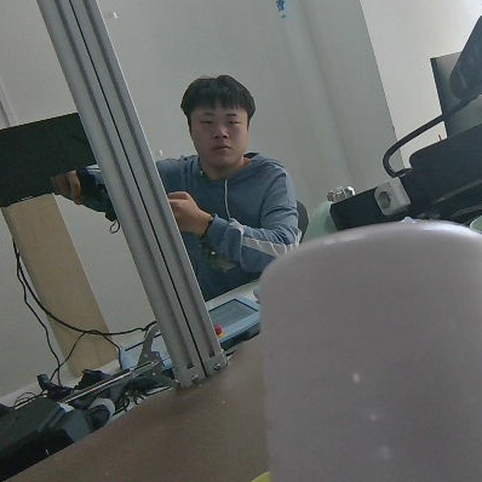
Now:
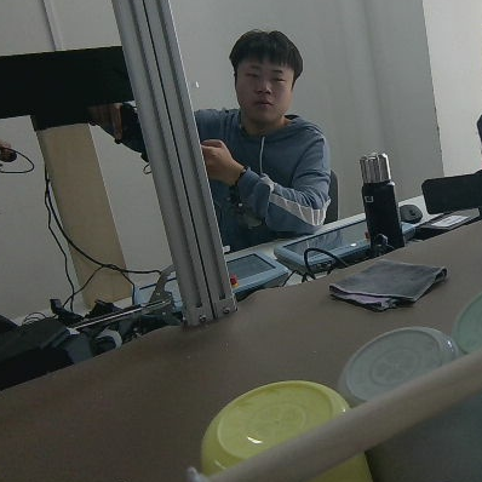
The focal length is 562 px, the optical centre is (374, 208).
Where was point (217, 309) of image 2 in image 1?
[208, 367]
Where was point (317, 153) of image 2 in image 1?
[281, 188]
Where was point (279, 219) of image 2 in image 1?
[253, 260]
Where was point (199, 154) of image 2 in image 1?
[172, 220]
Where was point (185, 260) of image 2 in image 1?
[170, 322]
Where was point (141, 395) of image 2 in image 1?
[147, 466]
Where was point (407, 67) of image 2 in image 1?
[360, 89]
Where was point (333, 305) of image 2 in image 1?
hidden
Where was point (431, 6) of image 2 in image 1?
[375, 28]
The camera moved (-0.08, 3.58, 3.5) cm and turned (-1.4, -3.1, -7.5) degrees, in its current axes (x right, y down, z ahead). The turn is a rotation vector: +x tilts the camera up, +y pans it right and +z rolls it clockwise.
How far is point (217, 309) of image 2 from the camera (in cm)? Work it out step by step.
In image 1: (208, 367)
Lens distortion: small
Without the rotation = (208, 367) rotated by (1.4, 3.1, 7.5) degrees = (223, 330)
Parallax in y = 330 - 309 = 21 px
Pixels from centre = 330 - 208 = 122 px
Depth = (focal length × move down - pixels from centre × move ahead) / parallax = (562 × 3.58 - 122 × 3.5) / 21 = (2011.96 - 427) / 21 = 1584.96 / 21 = 75.5 cm
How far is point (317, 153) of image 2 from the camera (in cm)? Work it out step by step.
In image 1: (281, 188)
Lens distortion: small
Without the rotation = (281, 188) rotated by (1.4, 3.1, 7.5) degrees = (316, 165)
Parallax in y = 165 - 153 = 12 px
Pixels from centre = 165 - 208 = -43 px
Depth = (focal length × move down - pixels from centre × move ahead) / parallax = (562 × 3.58 - (-43) × 3.5) / 12 = (2011.96 - (-150.5)) / 12 = 2162.46 / 12 = 180.2 cm
